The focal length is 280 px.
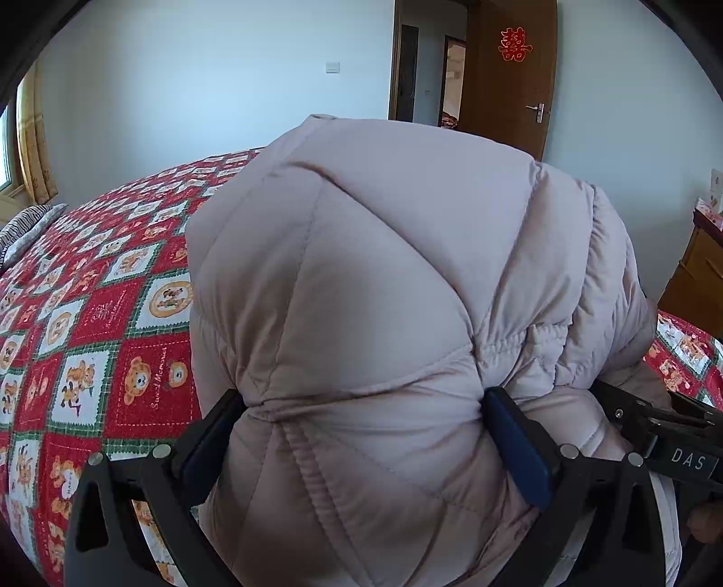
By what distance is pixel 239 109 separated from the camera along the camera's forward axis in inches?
53.27

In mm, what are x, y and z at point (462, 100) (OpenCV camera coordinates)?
(889, -1923, 1879)

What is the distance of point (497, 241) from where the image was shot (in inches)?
3.70

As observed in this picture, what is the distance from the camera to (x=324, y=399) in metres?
0.08

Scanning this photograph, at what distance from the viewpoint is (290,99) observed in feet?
4.68

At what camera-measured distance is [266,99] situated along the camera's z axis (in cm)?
137.1

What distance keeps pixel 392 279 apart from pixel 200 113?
2067 millimetres

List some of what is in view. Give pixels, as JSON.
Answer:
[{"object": "wooden cabinet", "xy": [696, 280]}, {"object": "striped pillow", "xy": [27, 225]}, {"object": "wooden door", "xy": [510, 90]}]

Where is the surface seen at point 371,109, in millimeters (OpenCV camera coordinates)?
(50, -1473, 1652)

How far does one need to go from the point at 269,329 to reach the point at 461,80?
180.87 inches

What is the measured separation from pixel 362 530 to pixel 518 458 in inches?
2.06

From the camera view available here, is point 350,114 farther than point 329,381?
Yes

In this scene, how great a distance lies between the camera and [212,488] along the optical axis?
0.07 m

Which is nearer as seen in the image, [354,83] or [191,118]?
[191,118]

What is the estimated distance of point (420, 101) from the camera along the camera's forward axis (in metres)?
2.99

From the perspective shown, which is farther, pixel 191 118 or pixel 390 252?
pixel 191 118

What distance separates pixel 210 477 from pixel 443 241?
0.11m

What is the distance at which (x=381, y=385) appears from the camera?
3.17 inches
